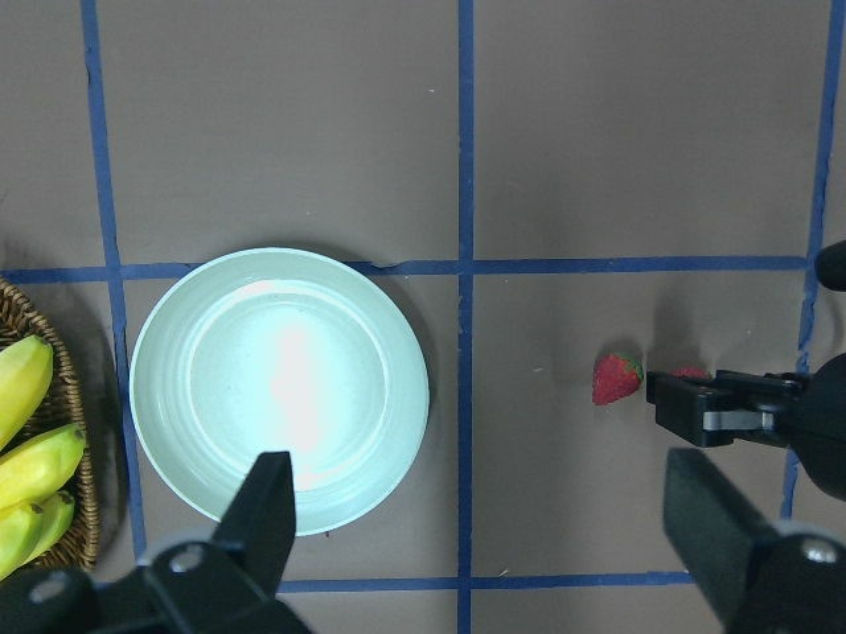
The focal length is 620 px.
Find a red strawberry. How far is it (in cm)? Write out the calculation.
Position in the image: (617, 375)
Endpoints: (594, 379), (641, 379)
Span in the image = 641 - 594 = 47 px
Actual span ≈ 3.2 cm
Depth = focal length · actual span / span in the image = 620 · 3.2 / 47 = 42.2 cm
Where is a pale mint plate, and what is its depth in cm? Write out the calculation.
Position in the image: (274, 350)
Endpoints: (133, 362), (425, 414)
Span in the image = √((425 - 133)² + (414 - 362)²) = 297 px
Actual span ≈ 19.6 cm
Depth = focal length · actual span / span in the image = 620 · 19.6 / 297 = 40.9 cm
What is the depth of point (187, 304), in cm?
40.7
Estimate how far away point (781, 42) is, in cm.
39.8
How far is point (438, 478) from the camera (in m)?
0.448
